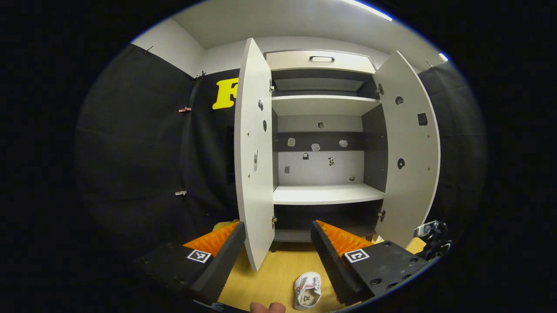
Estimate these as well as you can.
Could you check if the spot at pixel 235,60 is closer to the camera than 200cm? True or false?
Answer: true
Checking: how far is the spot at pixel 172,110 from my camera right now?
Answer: That's 75.6cm.
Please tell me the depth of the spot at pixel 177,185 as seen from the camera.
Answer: Its depth is about 80.3cm.
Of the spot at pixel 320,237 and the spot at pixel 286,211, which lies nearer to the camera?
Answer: The spot at pixel 320,237 is nearer.
